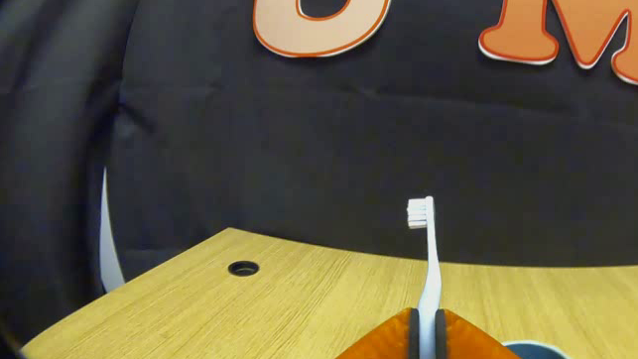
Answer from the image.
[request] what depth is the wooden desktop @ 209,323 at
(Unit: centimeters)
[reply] Roughly 40.1cm
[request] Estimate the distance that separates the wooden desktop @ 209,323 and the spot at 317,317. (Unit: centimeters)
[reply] Roughly 16.2cm
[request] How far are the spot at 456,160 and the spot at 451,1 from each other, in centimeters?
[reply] Roughly 29.3cm
